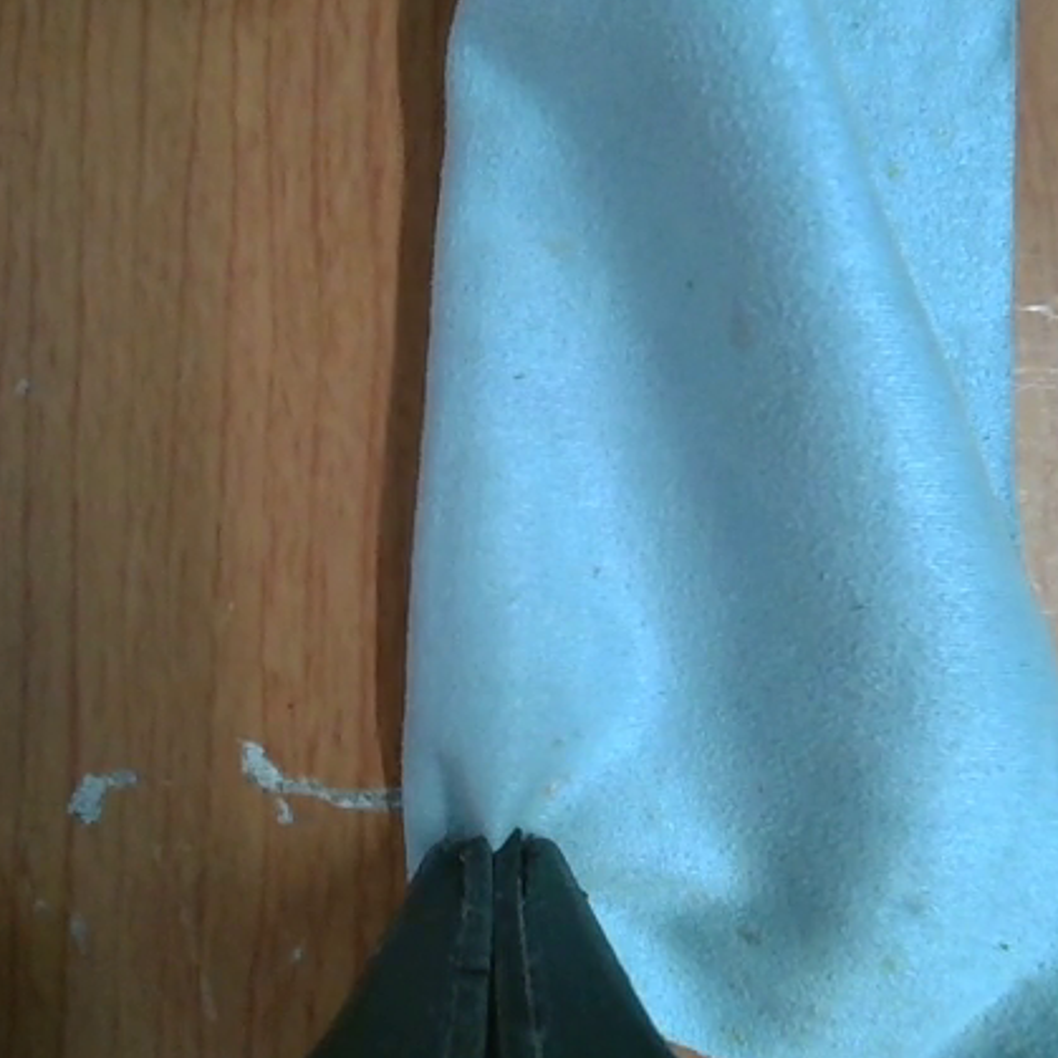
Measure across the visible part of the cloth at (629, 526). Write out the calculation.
Real span ≈ 5.6 cm
Endpoints: (417, 526), (1018, 526)
Span in pixels = 1018 - 417 = 601 px
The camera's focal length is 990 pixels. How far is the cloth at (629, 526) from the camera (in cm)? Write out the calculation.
Distance = focal length * real span / span in pixels = 990 * 5.6 / 601 = 9.2 cm
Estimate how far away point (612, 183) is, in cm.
9.2
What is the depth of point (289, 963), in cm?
9.9
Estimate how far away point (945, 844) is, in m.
0.085
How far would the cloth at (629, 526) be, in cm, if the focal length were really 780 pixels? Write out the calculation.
Distance = focal length * real span / span in pixels = 780 * 5.6 / 601 = 7.3 cm
